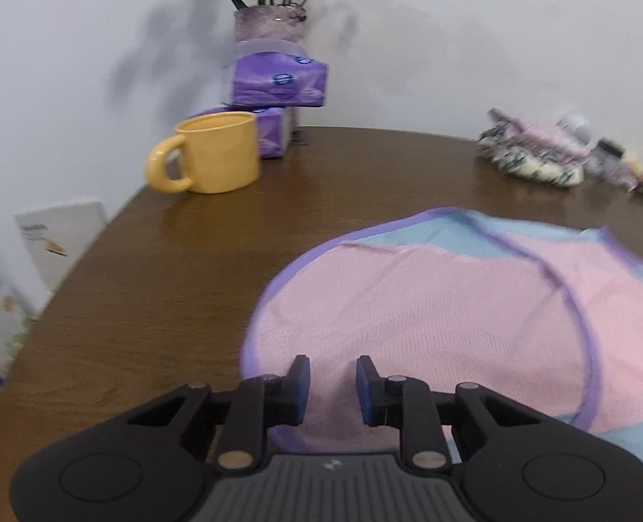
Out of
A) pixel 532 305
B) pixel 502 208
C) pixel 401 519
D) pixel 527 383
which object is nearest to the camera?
pixel 401 519

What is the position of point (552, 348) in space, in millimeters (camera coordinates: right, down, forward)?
(154, 55, 174)

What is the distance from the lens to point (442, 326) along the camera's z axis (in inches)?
7.62

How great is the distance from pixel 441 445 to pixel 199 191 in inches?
14.09

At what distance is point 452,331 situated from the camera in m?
0.190

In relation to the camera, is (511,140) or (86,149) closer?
(511,140)

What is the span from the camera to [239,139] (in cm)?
33.6

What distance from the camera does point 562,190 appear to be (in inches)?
17.09

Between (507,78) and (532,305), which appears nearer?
(532,305)

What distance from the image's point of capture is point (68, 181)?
0.681m

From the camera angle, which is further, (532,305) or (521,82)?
(521,82)

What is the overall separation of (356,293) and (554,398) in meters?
0.145

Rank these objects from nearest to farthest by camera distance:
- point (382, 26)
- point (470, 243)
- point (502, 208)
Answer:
1. point (470, 243)
2. point (502, 208)
3. point (382, 26)

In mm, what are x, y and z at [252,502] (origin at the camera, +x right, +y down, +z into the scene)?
(-12, 40, 43)

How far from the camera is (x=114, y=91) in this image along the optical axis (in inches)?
22.35

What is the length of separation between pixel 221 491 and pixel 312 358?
0.129 meters

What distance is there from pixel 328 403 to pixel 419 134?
0.592 meters

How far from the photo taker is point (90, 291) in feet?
0.726

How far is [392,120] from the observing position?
63.2 cm

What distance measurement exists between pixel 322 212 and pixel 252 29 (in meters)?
0.366

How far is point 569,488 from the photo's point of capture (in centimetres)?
3.6

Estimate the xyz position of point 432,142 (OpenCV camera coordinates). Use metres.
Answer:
(0.204, -0.224, 0.567)

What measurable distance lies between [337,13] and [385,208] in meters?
0.466
